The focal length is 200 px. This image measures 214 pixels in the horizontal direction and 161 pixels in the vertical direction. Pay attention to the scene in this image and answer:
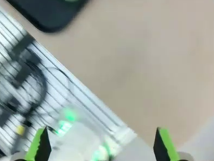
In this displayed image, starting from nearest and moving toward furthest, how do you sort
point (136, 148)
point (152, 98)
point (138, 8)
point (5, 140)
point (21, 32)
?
point (138, 8) < point (152, 98) < point (21, 32) < point (5, 140) < point (136, 148)

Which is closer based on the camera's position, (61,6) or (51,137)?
(61,6)

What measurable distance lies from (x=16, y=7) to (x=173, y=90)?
0.46m

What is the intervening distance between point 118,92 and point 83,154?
0.21 meters

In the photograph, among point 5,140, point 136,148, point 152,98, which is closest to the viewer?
point 152,98

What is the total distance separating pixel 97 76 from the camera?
473 millimetres

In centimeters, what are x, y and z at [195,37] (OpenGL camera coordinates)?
(21.2, 10.2, -42.6)

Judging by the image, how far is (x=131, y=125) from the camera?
483 millimetres

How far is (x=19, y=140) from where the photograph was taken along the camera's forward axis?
67.0cm

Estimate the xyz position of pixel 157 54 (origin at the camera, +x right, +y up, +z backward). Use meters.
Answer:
(0.119, 0.060, -0.445)

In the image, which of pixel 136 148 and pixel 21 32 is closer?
pixel 21 32

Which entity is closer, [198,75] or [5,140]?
[198,75]

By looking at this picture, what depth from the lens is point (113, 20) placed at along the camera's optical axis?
1.461ft

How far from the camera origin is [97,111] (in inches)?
25.06

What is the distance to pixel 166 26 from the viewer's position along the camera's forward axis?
43.1 centimetres

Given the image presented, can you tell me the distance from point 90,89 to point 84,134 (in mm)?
207

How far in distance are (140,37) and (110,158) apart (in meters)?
0.44

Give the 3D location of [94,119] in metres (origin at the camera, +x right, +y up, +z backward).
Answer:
(-0.042, -0.132, -0.641)

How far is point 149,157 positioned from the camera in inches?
58.46

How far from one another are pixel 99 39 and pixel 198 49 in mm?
239

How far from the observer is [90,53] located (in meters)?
0.47

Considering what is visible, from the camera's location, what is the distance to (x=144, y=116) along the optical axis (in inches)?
18.70

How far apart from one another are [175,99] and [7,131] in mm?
641
